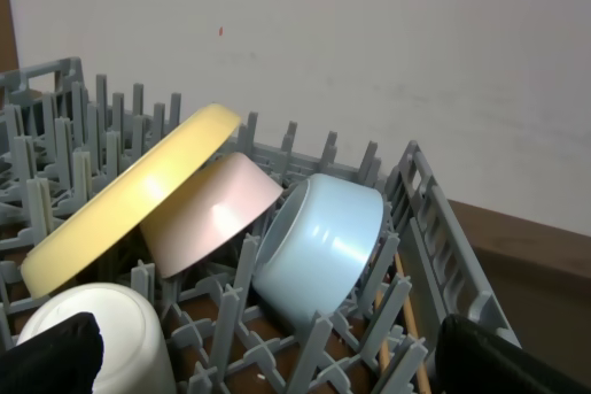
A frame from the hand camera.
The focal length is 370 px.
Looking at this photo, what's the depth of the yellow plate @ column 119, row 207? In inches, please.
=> 7.2 inches.
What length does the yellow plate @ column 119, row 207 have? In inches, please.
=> 6.1 inches.
